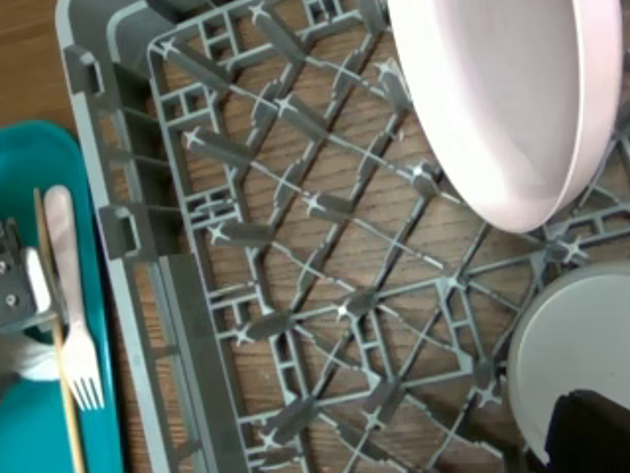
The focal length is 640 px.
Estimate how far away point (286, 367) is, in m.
0.386
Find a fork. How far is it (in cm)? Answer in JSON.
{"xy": [81, 369], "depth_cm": 43.7}
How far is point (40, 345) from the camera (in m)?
0.445
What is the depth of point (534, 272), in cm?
34.5
